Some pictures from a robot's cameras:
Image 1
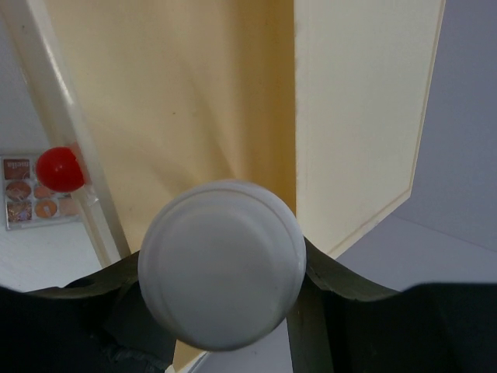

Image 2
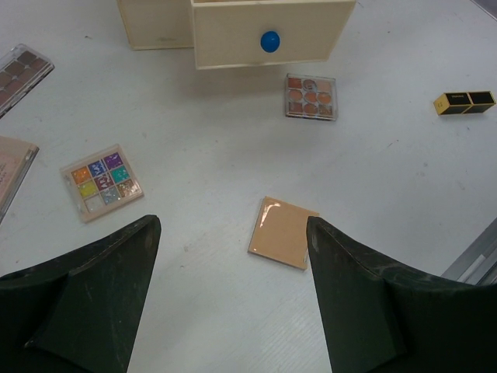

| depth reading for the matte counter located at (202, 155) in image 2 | 0.376 meters |
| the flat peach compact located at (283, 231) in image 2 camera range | 0.346 meters |
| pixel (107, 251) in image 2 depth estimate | 0.097 meters |
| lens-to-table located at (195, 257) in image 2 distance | 0.332 meters |
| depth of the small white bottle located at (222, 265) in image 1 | 0.074 meters |
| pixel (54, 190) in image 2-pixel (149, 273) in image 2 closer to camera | Pixel (149, 273) in image 2 |
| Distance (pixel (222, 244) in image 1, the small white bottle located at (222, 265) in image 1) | 0.005 meters |
